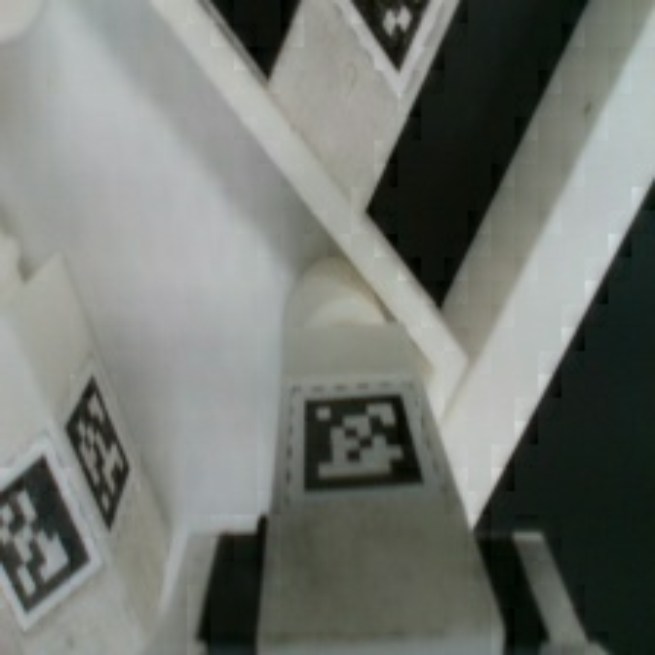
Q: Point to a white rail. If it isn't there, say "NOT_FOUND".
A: (320, 191)
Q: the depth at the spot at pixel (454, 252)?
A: 154 mm.
